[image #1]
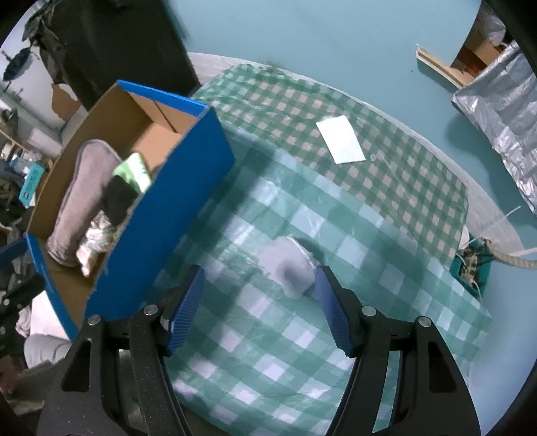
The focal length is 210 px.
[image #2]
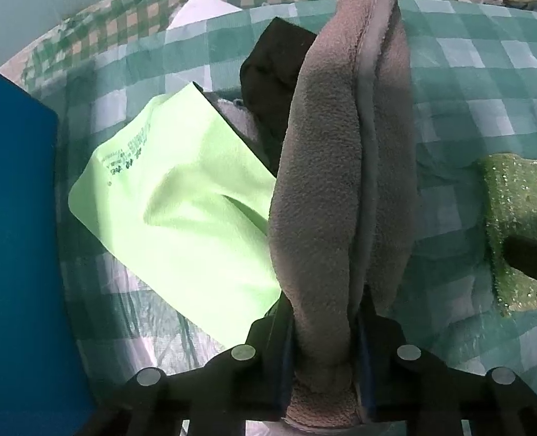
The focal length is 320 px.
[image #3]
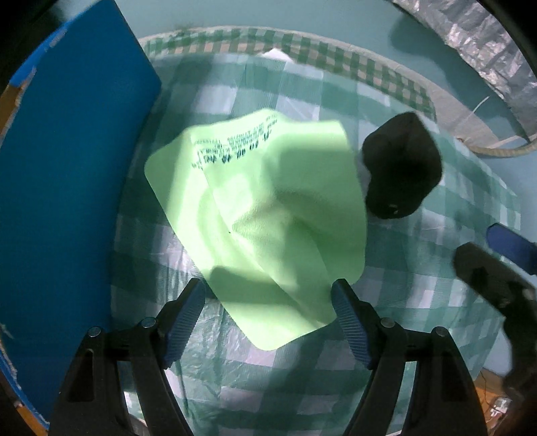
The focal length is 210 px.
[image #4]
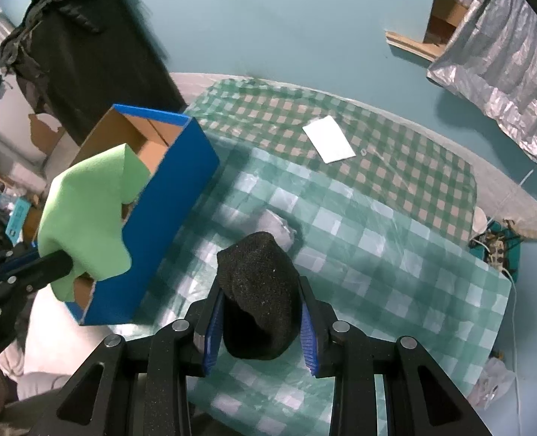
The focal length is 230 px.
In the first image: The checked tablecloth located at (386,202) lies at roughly 22 inches from the camera.
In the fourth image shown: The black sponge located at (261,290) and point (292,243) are 7 inches apart.
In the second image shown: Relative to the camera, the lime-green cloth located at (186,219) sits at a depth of 7 inches.
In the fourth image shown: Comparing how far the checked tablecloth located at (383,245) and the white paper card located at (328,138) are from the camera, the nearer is the checked tablecloth.
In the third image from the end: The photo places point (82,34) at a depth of 24 inches.
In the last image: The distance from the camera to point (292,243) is 11 inches.
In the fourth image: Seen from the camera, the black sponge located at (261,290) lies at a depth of 4 inches.
